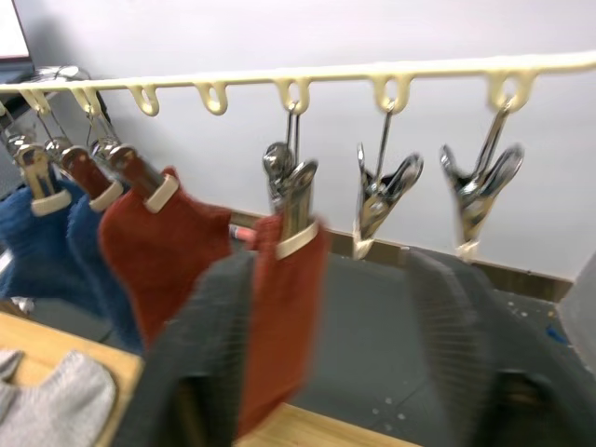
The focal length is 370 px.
### In the actual world, the point at 36,201 is how far from the point at 419,262 in millimetres?
252mm

### Depth to the point at 175,84, please. (Unit: millimetres)
183mm

### Tell me if the point at 419,262 is farther away than the point at 115,419. Answer yes or no.
no

### Distance between the point at 40,331 and the point at 28,72 please
(Unit: millimetres)
915mm

### How far away does the point at 251,271 sit from the point where this was shot in millimetres?
87mm

### Is the point at 36,201 more remote from the camera than the point at 40,331? Answer yes or no.
no

